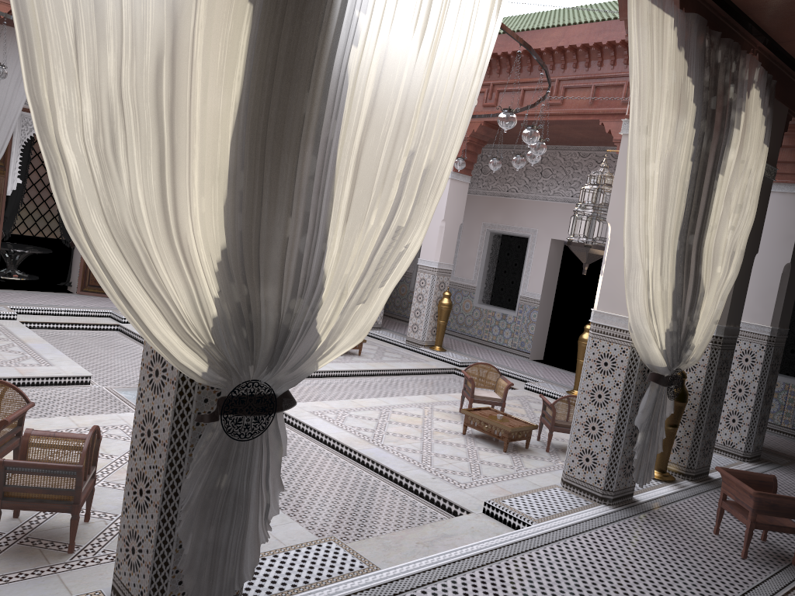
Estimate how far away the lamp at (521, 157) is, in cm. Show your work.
Edges: (522, 121), (523, 169)
Physical size ≈ 27.1 cm
Size in the image = √((523 - 522)² + (169 - 121)²) = 48 px
Focal length ≈ 690 px
Depth = focal length × physical size / size in the image = 690 × 27.1 / 48 = 389.6 cm
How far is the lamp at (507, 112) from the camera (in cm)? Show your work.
Edges: (516, 51), (511, 129)
Physical size ≈ 30.9 cm
Size in the image = √((516 - 511)² + (129 - 51)²) = 78 px
Depth = focal length × physical size / size in the image = 690 × 30.9 / 78 = 273.3 cm
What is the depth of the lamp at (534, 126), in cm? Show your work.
Edges: (540, 73), (535, 145)
Physical size ≈ 31.6 cm
Size in the image = √((540 - 535)² + (145 - 73)²) = 72 px
Depth = focal length × physical size / size in the image = 690 × 31.6 / 72 = 302.8 cm
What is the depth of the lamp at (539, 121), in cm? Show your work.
Edges: (548, 90), (539, 157)
Physical size ≈ 32.5 cm
Size in the image = √((548 - 539)² + (157 - 90)²) = 68 px
Depth = focal length × physical size / size in the image = 690 × 32.5 / 68 = 329.8 cm
